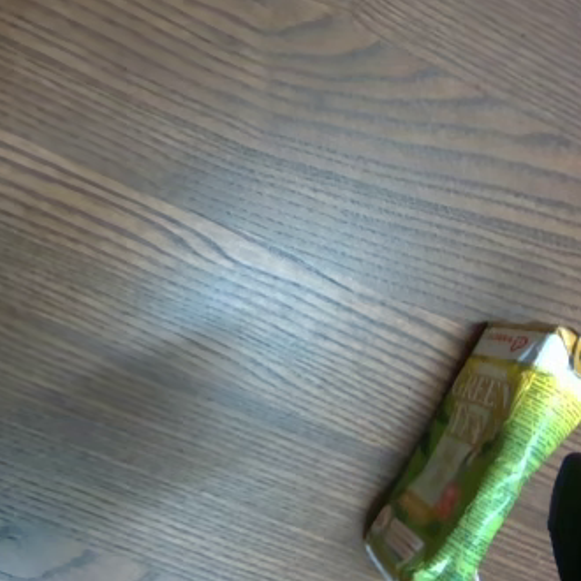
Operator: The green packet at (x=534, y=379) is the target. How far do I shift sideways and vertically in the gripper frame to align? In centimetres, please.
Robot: The gripper should go 12.5 cm to the right and 7.2 cm down.
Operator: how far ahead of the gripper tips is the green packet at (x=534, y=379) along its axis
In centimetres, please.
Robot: The green packet: 13.0 cm.
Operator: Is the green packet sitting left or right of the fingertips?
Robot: That's right.
